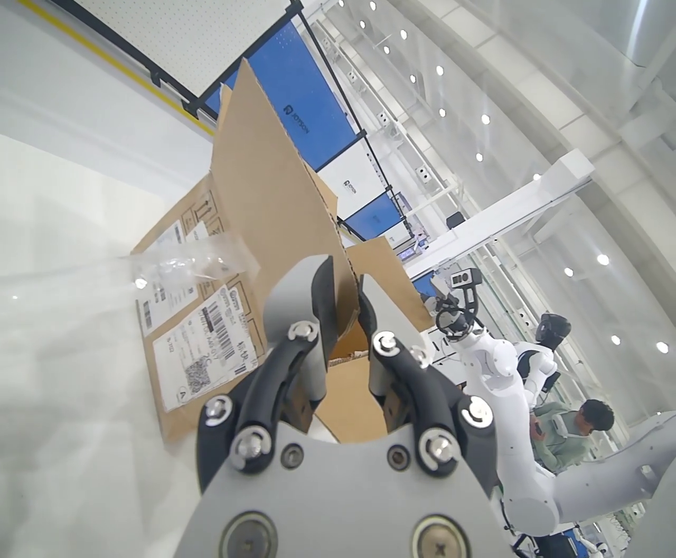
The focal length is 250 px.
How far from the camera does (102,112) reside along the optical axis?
1.182 meters

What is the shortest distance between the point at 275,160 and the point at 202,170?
1964mm

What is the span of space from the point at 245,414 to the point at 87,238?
1.167 ft

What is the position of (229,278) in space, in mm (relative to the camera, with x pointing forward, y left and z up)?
(226, 104, 0)

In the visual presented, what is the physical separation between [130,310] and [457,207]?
672.6cm

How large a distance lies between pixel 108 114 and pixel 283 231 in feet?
5.840

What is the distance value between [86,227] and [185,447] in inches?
10.93

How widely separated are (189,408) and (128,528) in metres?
0.101

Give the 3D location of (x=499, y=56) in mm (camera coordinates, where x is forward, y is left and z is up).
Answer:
(4006, -2634, 3808)

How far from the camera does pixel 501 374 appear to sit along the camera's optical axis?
0.493 metres

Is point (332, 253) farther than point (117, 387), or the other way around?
point (117, 387)

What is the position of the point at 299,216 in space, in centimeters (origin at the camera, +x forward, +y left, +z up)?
(16.4, 3.0, 4.0)

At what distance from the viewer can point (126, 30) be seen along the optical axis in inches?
55.68

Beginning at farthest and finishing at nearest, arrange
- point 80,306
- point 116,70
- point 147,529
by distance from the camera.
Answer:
1. point 116,70
2. point 80,306
3. point 147,529

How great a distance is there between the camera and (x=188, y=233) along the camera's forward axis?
10.59 inches

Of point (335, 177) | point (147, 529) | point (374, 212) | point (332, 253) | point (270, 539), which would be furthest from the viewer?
point (374, 212)

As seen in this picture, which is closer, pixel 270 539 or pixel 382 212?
pixel 270 539

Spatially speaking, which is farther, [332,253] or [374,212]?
[374,212]

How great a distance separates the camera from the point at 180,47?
1.620 metres

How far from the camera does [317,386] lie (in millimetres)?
96

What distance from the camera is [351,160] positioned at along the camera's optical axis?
10.673ft

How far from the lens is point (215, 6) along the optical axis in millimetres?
1493

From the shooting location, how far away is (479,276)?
53.5 cm
